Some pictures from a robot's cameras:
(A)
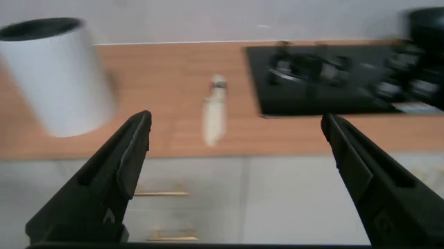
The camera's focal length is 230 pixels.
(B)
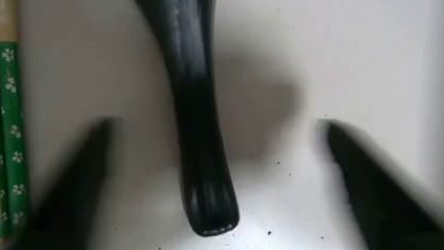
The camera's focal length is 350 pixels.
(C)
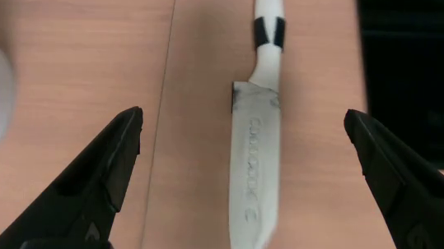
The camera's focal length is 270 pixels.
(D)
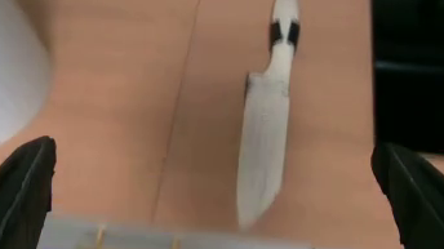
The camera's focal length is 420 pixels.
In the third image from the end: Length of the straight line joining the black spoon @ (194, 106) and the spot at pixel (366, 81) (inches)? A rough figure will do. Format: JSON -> {"answer_in": 3}
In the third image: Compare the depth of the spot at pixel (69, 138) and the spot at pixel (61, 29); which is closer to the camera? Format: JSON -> {"answer": "spot at pixel (69, 138)"}
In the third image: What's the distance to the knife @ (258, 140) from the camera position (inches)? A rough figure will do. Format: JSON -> {"answer_in": 9}
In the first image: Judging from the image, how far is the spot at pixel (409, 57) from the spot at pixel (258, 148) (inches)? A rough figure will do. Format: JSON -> {"answer_in": 24}
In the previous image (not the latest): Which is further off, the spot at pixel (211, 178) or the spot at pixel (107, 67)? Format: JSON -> {"answer": "spot at pixel (107, 67)"}
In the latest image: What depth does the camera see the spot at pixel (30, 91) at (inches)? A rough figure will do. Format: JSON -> {"answer_in": 16}
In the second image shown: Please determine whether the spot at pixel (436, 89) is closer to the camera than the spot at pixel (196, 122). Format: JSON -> {"answer": false}
